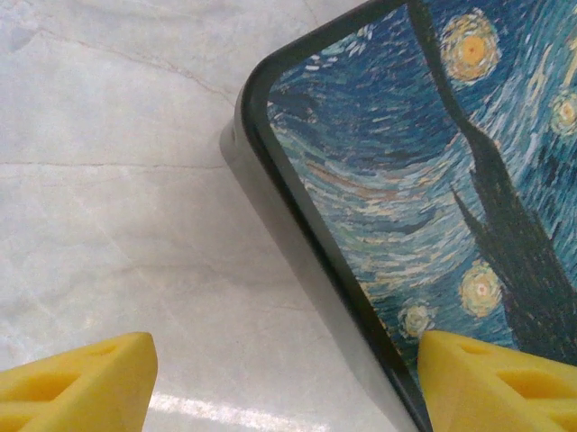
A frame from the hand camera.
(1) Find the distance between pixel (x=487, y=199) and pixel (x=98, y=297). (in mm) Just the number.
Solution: 150
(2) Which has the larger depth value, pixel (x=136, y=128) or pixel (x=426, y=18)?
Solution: pixel (x=136, y=128)
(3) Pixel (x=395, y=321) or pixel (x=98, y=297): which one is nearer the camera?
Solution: pixel (x=395, y=321)
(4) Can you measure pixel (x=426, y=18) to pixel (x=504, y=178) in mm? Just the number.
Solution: 47
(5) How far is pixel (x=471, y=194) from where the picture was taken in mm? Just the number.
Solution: 92
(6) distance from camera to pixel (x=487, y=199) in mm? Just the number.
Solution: 93
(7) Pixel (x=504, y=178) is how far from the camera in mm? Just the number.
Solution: 94
